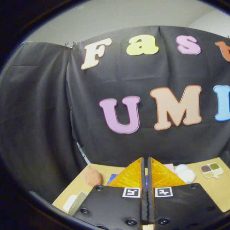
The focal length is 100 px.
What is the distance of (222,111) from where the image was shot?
467 millimetres

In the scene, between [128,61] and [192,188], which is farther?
[128,61]

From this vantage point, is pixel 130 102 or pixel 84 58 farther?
pixel 84 58

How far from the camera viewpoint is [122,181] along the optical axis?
84mm

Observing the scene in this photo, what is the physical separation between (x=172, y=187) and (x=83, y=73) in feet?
3.346

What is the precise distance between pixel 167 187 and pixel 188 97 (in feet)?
2.315

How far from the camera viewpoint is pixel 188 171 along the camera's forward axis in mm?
388

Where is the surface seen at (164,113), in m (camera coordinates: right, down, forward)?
(0.336, -0.011, 0.652)

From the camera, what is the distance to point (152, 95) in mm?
663

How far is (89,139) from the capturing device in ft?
3.079

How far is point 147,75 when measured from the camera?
2.183 feet

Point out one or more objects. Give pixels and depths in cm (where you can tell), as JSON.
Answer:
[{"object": "white shoe", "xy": [185, 172], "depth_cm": 39.3}, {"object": "table", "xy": [227, 191]}]

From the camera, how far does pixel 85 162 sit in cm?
94.4

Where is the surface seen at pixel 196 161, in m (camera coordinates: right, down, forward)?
(0.652, 0.464, 0.593)

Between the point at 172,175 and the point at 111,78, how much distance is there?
807 millimetres

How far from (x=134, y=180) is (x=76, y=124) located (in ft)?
3.084

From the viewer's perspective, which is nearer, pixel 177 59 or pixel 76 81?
pixel 177 59

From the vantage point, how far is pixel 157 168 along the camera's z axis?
3.94 inches
